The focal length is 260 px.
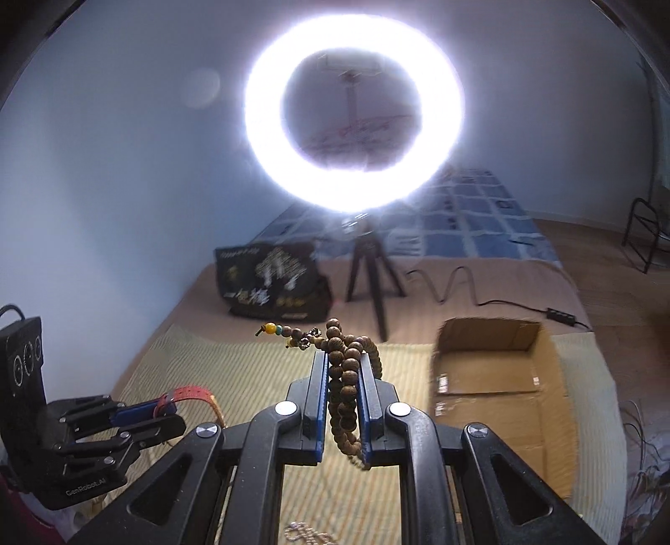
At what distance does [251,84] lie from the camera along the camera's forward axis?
0.224 metres

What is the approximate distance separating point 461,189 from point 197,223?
3.432 feet

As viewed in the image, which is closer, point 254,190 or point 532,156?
point 254,190

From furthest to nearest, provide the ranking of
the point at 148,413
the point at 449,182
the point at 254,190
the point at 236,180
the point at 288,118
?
the point at 449,182 > the point at 254,190 > the point at 236,180 > the point at 288,118 > the point at 148,413

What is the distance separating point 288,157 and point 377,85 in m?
0.146

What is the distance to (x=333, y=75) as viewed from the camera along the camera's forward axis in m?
0.232

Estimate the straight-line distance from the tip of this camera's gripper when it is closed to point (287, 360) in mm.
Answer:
312

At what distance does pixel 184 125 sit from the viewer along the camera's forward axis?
0.547 meters

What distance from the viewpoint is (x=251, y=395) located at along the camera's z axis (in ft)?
1.218

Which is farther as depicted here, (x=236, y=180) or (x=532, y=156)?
(x=532, y=156)

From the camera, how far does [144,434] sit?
0.373 feet

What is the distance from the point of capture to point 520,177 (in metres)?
1.202

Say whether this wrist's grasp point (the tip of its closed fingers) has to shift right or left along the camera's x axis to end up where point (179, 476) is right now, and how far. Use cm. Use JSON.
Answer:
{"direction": "left", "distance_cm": 4.5}

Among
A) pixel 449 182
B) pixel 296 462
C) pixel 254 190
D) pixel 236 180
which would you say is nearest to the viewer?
pixel 296 462

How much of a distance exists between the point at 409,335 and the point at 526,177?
5.051 ft

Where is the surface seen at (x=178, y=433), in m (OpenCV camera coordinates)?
(-0.113, 0.101, 0.137)

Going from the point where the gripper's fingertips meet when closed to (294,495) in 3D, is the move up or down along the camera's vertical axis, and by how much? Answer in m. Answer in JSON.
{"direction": "down", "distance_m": 0.213}

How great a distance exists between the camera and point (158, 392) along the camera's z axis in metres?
0.390

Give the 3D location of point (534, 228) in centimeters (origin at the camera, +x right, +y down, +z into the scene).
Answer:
(63.9, -20.3, 63.3)

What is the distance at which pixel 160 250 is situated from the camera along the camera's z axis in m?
0.567

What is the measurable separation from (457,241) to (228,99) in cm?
91.5

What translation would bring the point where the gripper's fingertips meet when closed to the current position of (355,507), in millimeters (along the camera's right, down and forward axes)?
(20, 211, 87)

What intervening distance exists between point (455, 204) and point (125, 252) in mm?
1050

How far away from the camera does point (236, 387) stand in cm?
38.8

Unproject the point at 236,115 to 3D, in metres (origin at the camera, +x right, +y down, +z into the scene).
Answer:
(-0.373, -0.652, 0.742)

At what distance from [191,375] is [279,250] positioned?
292mm

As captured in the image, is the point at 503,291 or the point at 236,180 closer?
the point at 503,291
